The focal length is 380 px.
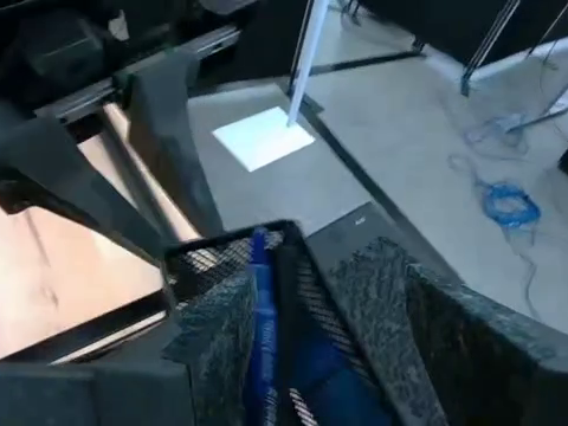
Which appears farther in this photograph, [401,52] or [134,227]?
[401,52]

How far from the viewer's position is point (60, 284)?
36.0 cm

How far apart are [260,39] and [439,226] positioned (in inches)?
41.37

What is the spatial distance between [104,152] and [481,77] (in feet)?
8.119

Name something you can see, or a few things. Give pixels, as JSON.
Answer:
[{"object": "mesh wall", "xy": [227, 253]}, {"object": "blue pen", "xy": [258, 309]}]

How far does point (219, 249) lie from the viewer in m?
0.151

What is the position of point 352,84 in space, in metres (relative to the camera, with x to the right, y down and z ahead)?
(0.359, -0.674, 1.997)

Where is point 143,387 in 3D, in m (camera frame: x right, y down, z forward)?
(-0.016, 0.020, 0.043)

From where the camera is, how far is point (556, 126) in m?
2.146

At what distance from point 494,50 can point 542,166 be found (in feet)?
2.746

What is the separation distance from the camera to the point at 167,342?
0.209 ft

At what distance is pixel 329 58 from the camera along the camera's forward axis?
6.982ft

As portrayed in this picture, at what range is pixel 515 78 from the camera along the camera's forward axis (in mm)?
2410

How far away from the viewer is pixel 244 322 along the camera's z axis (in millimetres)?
87

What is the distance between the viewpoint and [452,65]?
2321mm

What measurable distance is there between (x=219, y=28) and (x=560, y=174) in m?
2.201

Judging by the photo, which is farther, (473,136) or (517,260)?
(473,136)

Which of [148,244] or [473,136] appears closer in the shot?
[148,244]
